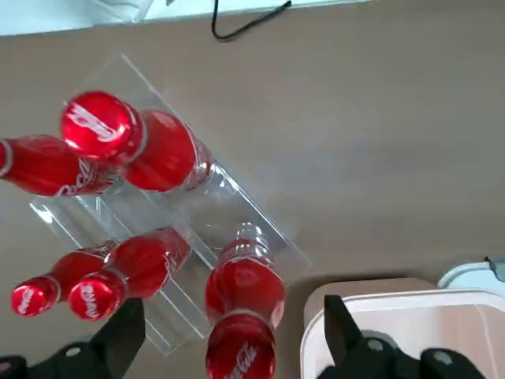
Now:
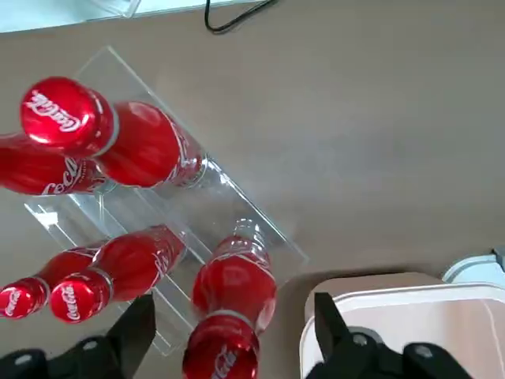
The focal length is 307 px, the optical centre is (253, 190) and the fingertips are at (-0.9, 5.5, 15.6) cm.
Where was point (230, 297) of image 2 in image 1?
[244, 298]
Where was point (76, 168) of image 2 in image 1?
[89, 171]
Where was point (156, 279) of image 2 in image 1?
[165, 279]
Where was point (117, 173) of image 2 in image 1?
[138, 178]
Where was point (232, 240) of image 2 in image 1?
[241, 243]
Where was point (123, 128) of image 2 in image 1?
[149, 137]
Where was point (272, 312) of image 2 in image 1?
[282, 313]
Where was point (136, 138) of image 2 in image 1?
[159, 146]
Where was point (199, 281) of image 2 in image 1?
[211, 282]
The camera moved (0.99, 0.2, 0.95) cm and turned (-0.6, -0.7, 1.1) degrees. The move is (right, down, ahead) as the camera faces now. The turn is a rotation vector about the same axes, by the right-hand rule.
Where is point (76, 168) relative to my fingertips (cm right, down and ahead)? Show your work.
In image 1: (89, 171)
Lens distortion: small
Corrected for the turn = (89, 171) rotated by (0.6, 0.7, -1.1) degrees = (93, 171)
Shift in x = 93 - 76 = 17 px
Pixels from centre = 93 - 253 = -160 px
Depth = (focal length × move right - pixels from centre × move ahead) / shift = (307 × 0.99 - (-160) × 0.95) / 17 = (303.93 - (-152)) / 17 = 455.93 / 17 = 26.8 cm
Right of the camera ≈ -15.6 cm
Down from the camera ≈ -2.0 cm
From the fingertips = (right, down, depth) - fingertips = (-15.6, -2.0, 26.8) - (-0.9, 5.5, 15.6) = (-14.7, -7.5, 11.2) cm
Between the fingers? no
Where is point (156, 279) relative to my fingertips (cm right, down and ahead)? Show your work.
In image 1: (165, 279)
Lens distortion: small
Corrected for the turn = (165, 279) rotated by (0.6, 0.7, -1.1) degrees = (171, 277)
Shift in x = 171 - 156 = 15 px
Pixels from centre = 171 - 253 = -82 px
Depth = (focal length × move right - pixels from centre × move ahead) / shift = (307 × 0.99 - (-82) × 0.95) / 15 = (303.93 - (-77.9)) / 15 = 381.83 / 15 = 25.5 cm
Right of the camera = (x - centre x) × depth / focal length = (156 - 253) × 25.5 / 307 = -8.1 cm
Down from the camera = (y - centre y) × depth / focal length = (279 - 190) × 25.5 / 307 = 7.4 cm
From the fingertips = (right, down, depth) - fingertips = (-8.1, 7.4, 25.5) - (-0.9, 5.5, 15.6) = (-7.2, 1.9, 9.9) cm
Between the fingers? no
